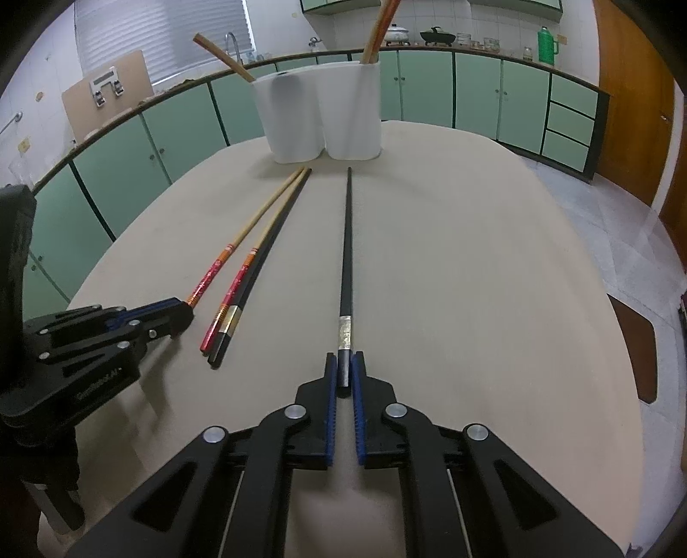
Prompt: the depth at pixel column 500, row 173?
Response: 24.3 centimetres

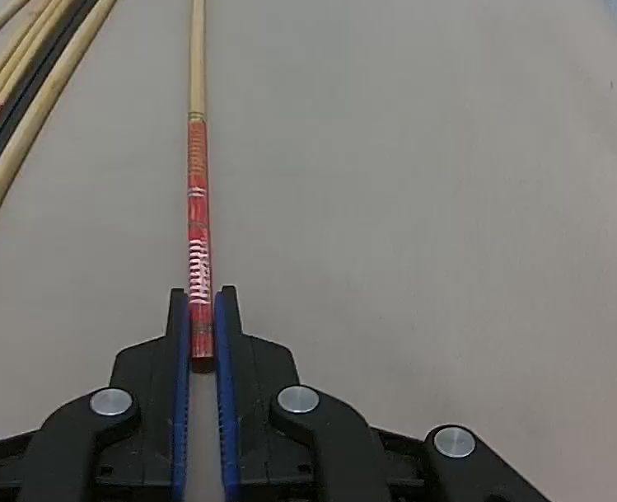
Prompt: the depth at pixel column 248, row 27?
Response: 19.2 centimetres

